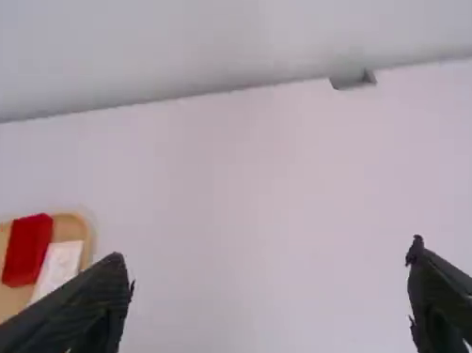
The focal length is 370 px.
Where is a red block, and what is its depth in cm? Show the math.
Position in the image: (28, 250)
Opposite edges: (21, 287), (34, 215)
Apparent span = √((34 - 21)² + (287 - 215)²) = 73 px
Real span ≈ 6.8 cm
Depth = focal length · real span / apparent span = 370 · 6.8 / 73 = 34.5 cm
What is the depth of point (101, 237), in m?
0.384
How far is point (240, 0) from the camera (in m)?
0.452
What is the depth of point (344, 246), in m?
0.374
